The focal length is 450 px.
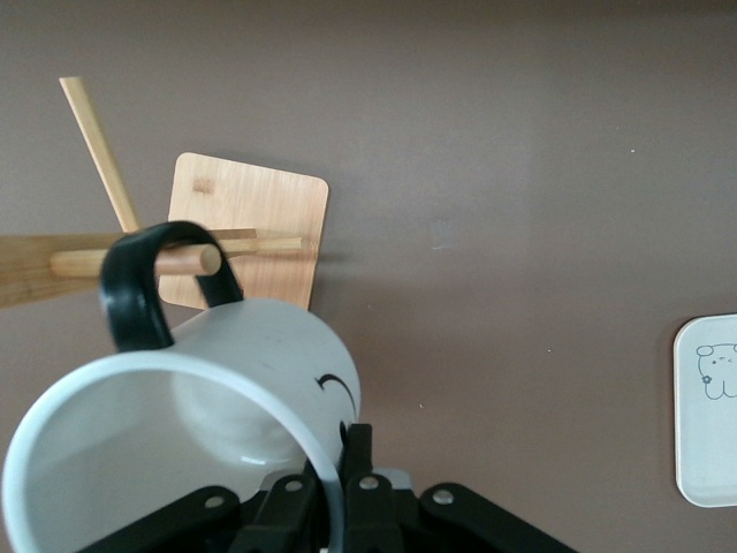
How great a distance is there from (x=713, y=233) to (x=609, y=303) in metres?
0.131

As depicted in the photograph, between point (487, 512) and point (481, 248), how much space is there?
1.293ft

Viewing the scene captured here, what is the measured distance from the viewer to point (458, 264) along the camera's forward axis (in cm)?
47.8

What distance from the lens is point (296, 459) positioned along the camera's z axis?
0.211 metres

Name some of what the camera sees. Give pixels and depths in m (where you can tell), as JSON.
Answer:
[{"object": "peg", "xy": [189, 260], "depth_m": 0.143}, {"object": "wooden rack", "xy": [248, 226]}, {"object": "white cup", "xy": [218, 416], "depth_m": 0.203}]

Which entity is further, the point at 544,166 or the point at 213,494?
the point at 544,166

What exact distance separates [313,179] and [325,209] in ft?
0.107

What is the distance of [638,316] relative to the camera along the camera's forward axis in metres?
0.483

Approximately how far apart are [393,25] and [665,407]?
1.659 ft

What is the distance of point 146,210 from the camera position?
0.474m

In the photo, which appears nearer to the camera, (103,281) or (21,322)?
(103,281)

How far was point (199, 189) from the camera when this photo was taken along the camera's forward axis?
0.462 metres

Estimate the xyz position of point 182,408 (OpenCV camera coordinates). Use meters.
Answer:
(-0.082, 0.055, 0.193)

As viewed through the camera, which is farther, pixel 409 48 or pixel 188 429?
pixel 409 48

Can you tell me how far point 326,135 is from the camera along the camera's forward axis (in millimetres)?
464

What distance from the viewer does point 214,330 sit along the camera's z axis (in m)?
0.138

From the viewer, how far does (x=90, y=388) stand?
0.429ft

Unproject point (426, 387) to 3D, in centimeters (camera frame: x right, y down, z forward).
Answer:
(6.0, 11.7, 49.4)
